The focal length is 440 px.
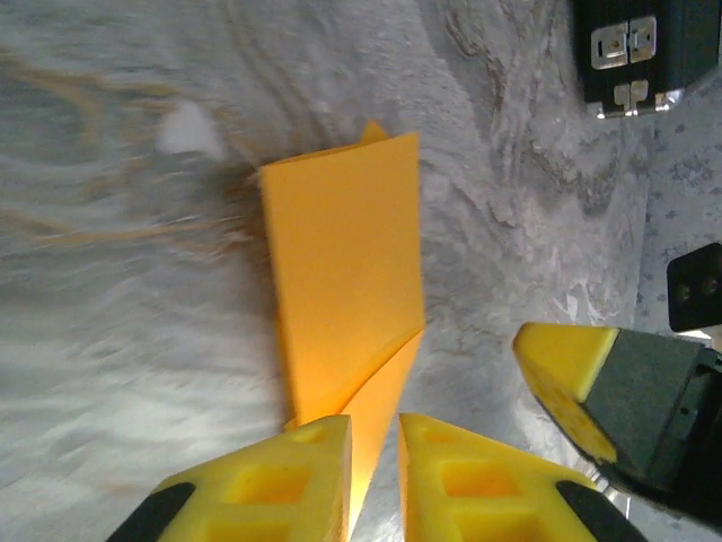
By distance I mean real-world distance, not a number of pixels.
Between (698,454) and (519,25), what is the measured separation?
256 mm

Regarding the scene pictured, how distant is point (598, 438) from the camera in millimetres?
181

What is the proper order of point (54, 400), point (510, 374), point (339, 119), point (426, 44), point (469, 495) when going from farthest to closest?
1. point (510, 374)
2. point (426, 44)
3. point (339, 119)
4. point (54, 400)
5. point (469, 495)

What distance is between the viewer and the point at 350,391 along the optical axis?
0.19 metres

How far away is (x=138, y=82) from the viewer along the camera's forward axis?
0.420ft

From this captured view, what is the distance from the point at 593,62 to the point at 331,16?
24.9cm

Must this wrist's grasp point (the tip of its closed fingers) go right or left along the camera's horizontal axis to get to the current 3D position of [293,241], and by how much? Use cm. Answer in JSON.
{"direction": "left", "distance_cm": 2.7}

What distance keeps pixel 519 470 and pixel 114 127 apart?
132 mm

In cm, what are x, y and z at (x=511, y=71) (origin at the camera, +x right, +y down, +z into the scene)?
(9.2, -12.7, 28.0)

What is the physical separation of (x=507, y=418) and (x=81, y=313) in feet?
0.96

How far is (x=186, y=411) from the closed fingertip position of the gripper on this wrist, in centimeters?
8.5

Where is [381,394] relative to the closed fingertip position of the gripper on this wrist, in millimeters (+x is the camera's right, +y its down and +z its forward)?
(6, 23, 118)

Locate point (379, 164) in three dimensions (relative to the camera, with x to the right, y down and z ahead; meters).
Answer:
(0.006, -0.046, 0.189)

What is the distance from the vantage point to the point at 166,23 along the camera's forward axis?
0.432ft

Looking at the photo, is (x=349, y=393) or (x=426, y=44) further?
(x=426, y=44)

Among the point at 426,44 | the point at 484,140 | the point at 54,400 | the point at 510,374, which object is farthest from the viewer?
the point at 510,374

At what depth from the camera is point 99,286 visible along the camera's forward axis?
0.13m

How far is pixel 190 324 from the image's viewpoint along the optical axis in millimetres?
147

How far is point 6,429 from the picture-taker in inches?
4.51

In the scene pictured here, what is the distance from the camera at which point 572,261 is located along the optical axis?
0.39 metres

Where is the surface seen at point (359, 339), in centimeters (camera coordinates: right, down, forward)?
(-0.3, 2.9, 19.2)

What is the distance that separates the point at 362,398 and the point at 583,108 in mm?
321

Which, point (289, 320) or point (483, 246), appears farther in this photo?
point (483, 246)

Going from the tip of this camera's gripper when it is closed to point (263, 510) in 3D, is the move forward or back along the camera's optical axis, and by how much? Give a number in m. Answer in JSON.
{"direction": "back", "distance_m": 0.035}

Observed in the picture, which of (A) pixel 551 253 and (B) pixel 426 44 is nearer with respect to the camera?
(B) pixel 426 44

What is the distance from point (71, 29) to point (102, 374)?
95mm

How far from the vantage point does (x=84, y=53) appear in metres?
0.12
